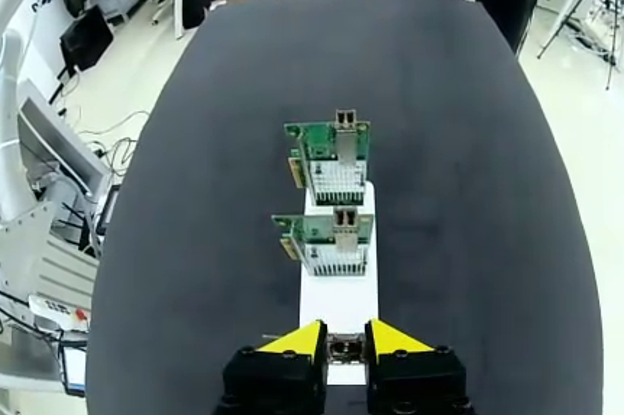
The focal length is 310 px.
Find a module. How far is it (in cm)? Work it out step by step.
Location: (330, 156)
Edge pixels: (290, 157), (368, 157)
Size in the image = 368 - 290 = 78 px
Actual size ≈ 6.7 cm
Distance from the camera = focal length · actual size / size in the image = 310 · 6.7 / 78 = 26.6 cm
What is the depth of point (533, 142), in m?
0.389
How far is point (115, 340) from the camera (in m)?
0.277
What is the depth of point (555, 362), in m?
0.264
